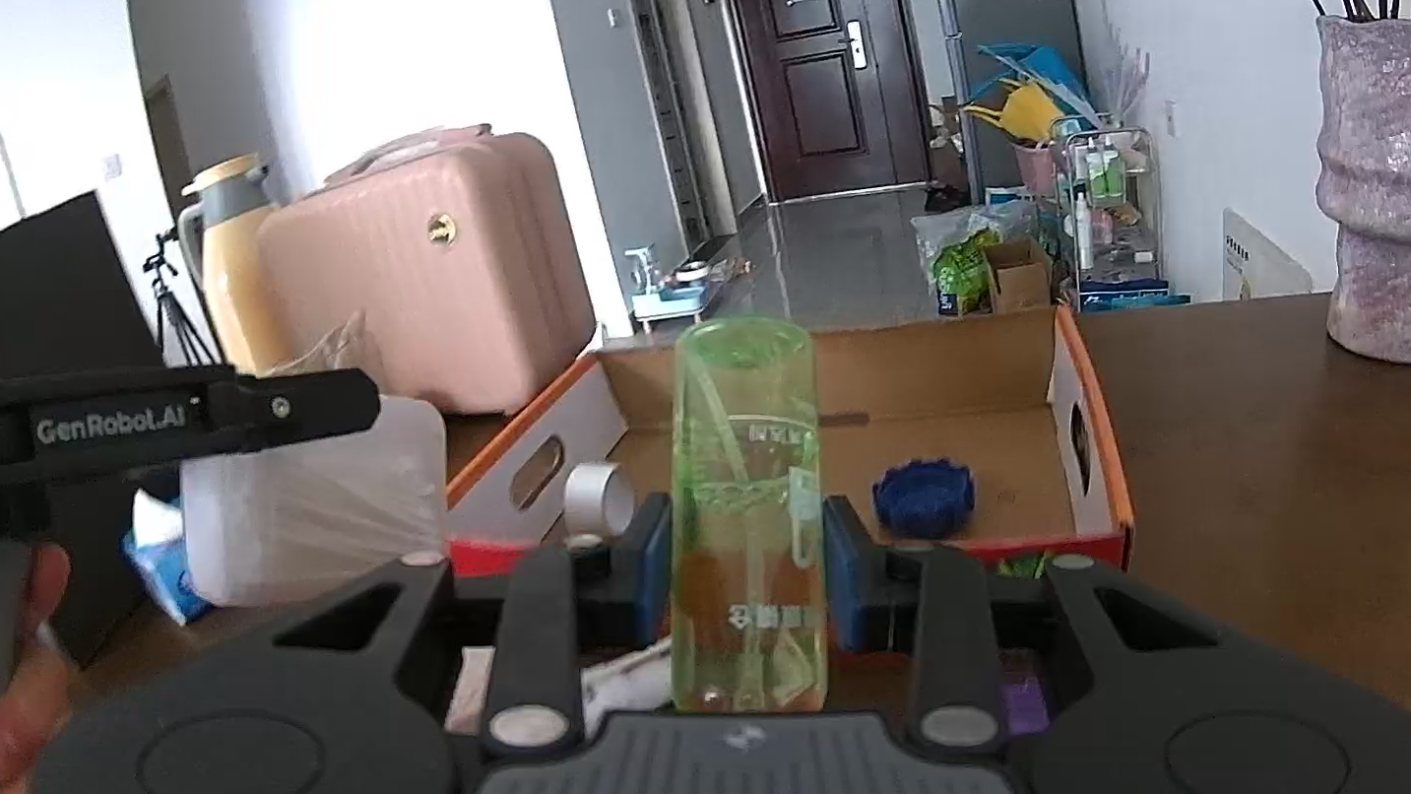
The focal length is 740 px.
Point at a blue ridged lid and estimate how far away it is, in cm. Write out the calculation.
Pixel: (923, 500)
Edge pixels: (872, 504), (975, 496)
Apparent size = √((975 - 872)² + (504 - 496)²) = 103 px
Physical size ≈ 5.4 cm
Distance = focal length · physical size / apparent size = 740 · 5.4 / 103 = 38.8 cm
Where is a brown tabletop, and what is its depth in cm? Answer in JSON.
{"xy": [1287, 466], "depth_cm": 32.7}
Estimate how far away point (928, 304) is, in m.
2.806
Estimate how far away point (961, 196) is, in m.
3.838
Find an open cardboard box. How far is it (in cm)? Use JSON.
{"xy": [1090, 417], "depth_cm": 31.6}
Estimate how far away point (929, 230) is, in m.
2.757
